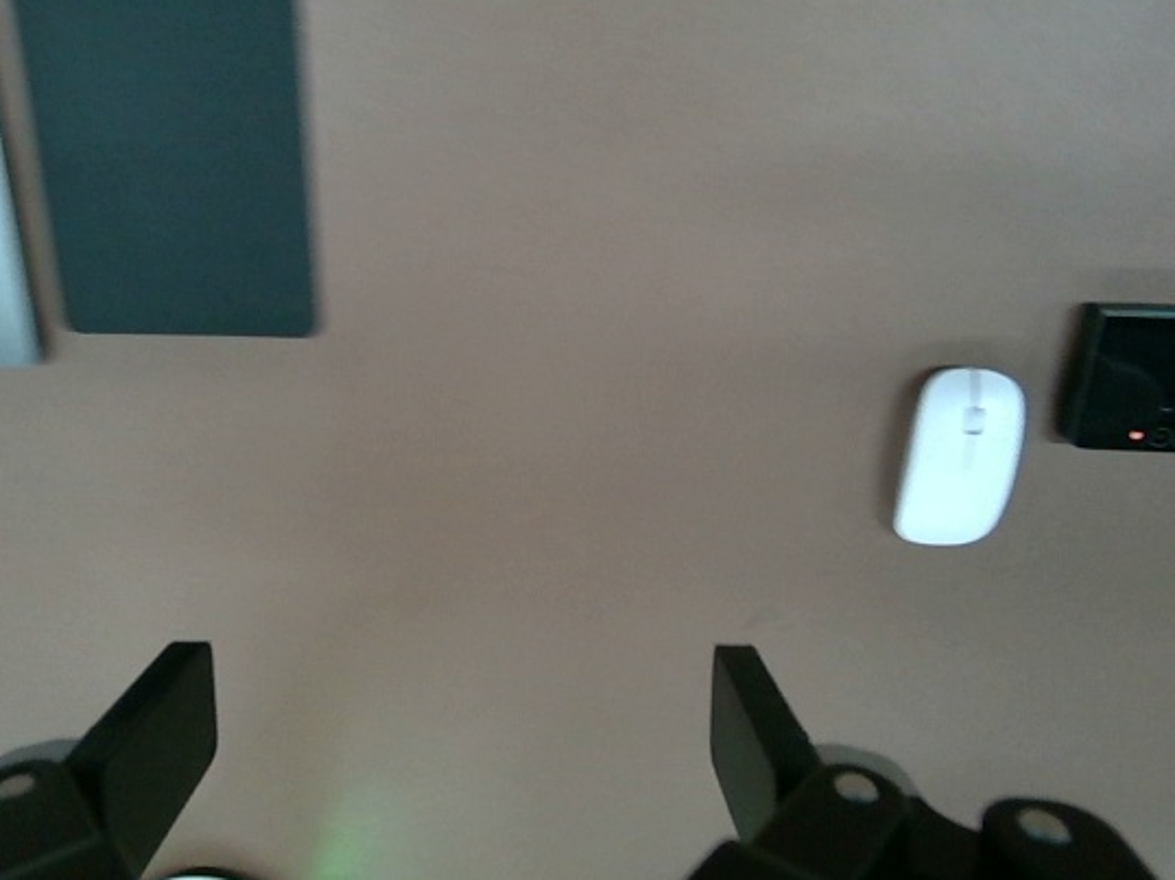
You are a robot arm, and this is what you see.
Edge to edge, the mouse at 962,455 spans 2.5 in.
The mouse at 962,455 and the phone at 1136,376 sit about 4.1 in from each other.
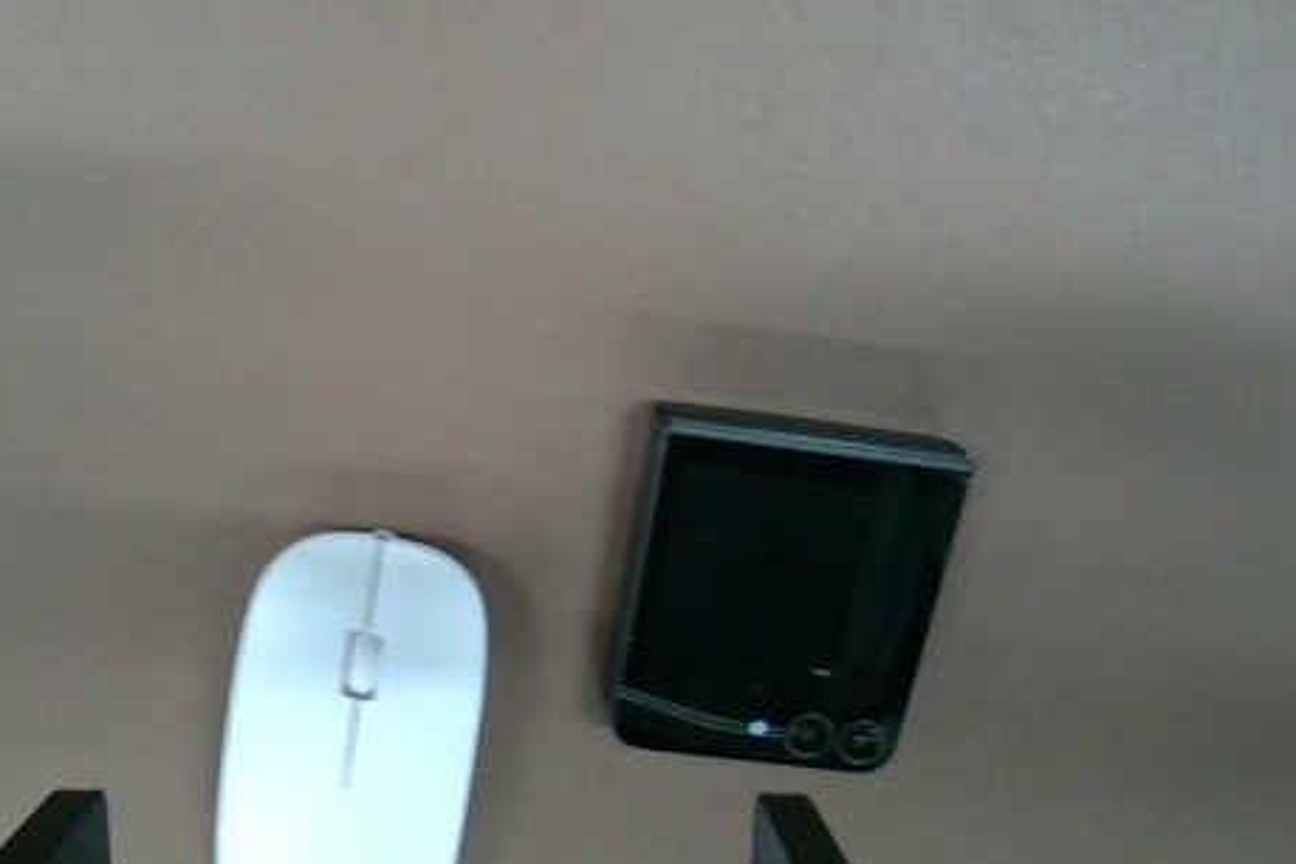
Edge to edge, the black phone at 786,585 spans 2.8 in.
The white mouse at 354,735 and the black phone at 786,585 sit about 4.1 in from each other.
